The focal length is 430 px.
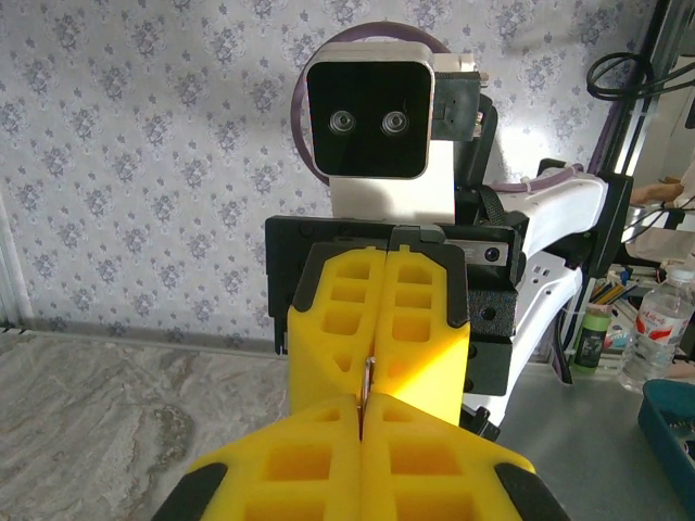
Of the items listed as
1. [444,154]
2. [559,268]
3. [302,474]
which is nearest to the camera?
[302,474]

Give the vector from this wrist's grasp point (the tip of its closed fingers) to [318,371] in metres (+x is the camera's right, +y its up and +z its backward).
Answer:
(-0.010, 0.008, -0.012)

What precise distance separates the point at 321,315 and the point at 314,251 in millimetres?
32

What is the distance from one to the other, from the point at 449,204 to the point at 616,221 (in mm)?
353

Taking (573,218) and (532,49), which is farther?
(532,49)

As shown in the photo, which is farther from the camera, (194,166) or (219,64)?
(194,166)

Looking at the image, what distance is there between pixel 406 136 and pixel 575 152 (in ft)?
2.024

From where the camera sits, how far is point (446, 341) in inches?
4.30

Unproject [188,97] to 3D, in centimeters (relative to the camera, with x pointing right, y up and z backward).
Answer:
(-25.3, 25.3, -65.2)

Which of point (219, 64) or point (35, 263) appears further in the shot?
point (35, 263)

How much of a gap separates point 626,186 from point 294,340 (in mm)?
436

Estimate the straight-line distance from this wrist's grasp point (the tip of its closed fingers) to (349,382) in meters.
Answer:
0.010

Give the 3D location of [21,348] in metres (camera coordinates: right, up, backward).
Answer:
(-0.553, -0.146, -0.703)

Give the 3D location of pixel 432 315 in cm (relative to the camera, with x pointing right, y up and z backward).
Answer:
(2.2, -1.5, -11.7)

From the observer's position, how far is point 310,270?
0.134 m

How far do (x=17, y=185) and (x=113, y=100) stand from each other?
9.37 inches

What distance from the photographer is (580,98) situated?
624 millimetres

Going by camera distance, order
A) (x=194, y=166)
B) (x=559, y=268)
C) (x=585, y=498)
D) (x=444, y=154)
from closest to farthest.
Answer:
(x=444, y=154)
(x=559, y=268)
(x=585, y=498)
(x=194, y=166)

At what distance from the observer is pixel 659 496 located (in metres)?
0.540

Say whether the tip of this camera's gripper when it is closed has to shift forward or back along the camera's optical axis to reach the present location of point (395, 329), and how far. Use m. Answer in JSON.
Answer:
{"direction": "forward", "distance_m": 0.023}

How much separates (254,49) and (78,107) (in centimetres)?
29.9

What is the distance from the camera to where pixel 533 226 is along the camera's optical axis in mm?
346

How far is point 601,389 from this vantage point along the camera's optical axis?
0.726 meters

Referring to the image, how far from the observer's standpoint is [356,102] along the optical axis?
14.3 cm

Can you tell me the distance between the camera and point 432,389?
106 millimetres

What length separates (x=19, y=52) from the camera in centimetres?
63.3

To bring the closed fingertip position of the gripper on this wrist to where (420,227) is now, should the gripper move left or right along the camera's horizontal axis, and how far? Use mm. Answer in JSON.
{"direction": "right", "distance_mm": 24}
